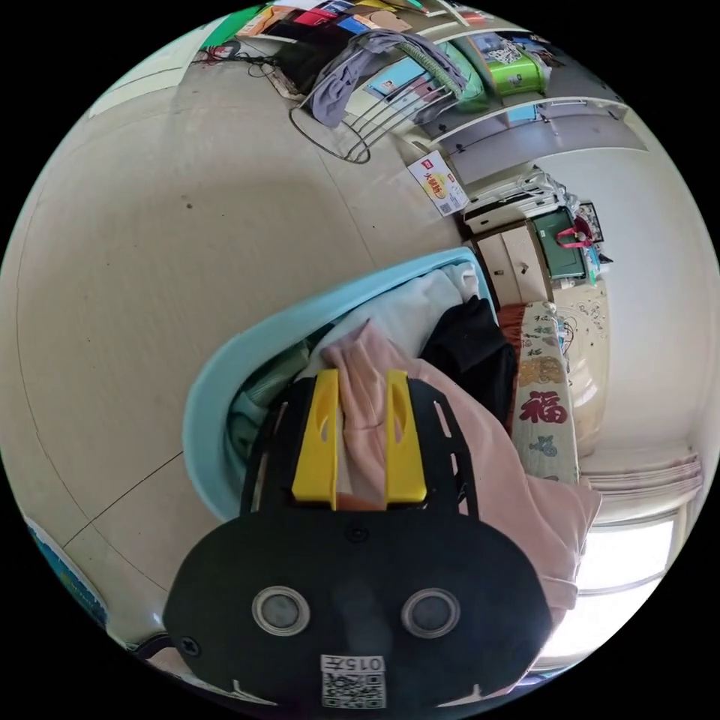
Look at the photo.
How distant is pixel [457, 194] from pixel [503, 220] in feet?
~1.8 ft.
Tell me which of pixel [512, 289] and pixel [457, 194] sits nearer to the lens.
Pixel [457, 194].
Pixel [508, 215]: less than 10 ft from camera? (Y/N)
Y.
Report the point-to-point distance between pixel [508, 215] and pixel [523, 303]. Measure in feet.
~2.9 ft.
Give me the direct distance from pixel [520, 301] to pixel [512, 289]. Measure in feet.
~0.5 ft.
How far from the camera would you say pixel [520, 301] is in feet?
~5.5 ft.
How far away does pixel [523, 303] sit from the point where this was shot in feet?
~5.4 ft.
What depth would a depth sensor at the camera report for pixel [503, 220] in feet?
~4.8 ft.
